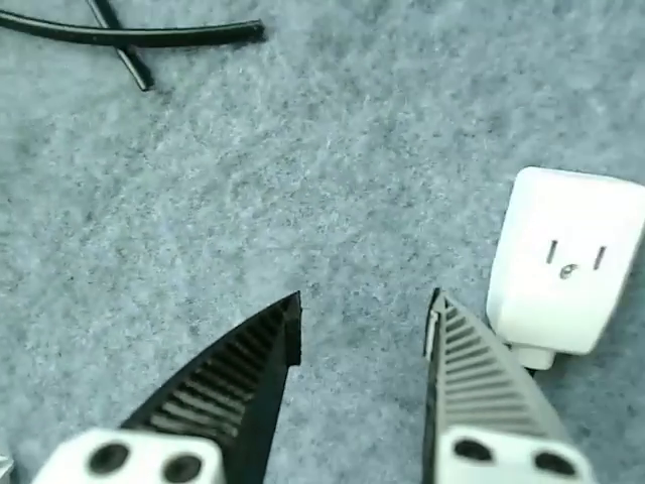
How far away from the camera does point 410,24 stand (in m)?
0.126

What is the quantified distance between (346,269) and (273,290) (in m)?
0.026

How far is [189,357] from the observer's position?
6.59 inches

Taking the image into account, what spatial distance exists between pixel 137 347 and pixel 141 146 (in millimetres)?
74

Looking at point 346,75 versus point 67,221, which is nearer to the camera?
point 346,75

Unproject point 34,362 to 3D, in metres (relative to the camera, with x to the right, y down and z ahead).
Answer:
(-0.112, 0.047, 0.178)

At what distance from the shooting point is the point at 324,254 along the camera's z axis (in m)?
0.149

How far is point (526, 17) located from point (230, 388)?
0.119 meters

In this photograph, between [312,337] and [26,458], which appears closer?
[312,337]

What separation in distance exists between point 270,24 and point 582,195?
0.318 feet

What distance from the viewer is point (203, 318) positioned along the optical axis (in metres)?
0.162

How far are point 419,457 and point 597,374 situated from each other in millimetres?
67

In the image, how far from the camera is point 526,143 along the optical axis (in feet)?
0.429

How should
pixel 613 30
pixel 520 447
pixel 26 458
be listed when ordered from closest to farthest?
pixel 520 447 < pixel 613 30 < pixel 26 458

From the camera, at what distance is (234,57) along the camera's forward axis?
136 mm

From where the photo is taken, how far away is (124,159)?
0.490 feet

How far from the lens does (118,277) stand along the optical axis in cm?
16.2

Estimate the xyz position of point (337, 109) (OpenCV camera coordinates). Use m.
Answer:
(0.005, -0.040, 0.135)

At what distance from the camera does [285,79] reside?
13.5 centimetres

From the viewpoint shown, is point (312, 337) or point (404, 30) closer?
point (404, 30)

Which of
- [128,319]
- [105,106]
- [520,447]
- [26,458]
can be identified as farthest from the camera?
[26,458]

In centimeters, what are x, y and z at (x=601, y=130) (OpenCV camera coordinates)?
(7.8, -3.1, 12.7)

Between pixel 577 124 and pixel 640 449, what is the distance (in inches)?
4.44
